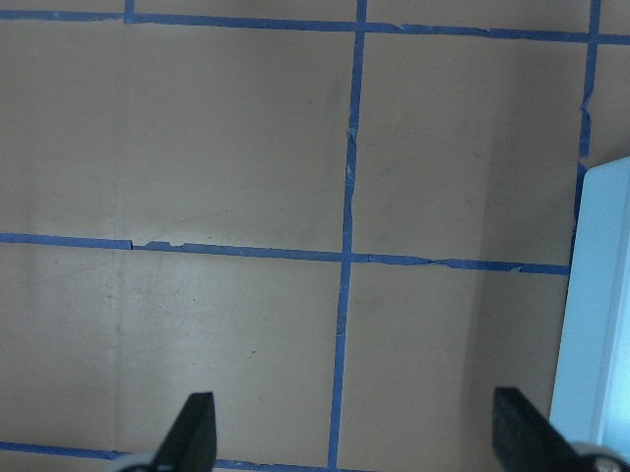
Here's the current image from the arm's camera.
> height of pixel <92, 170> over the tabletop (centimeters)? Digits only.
0.0
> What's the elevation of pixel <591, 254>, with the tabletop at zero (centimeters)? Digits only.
4.2
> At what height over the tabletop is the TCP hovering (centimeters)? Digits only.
33.0
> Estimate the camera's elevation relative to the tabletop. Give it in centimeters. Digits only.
48.6
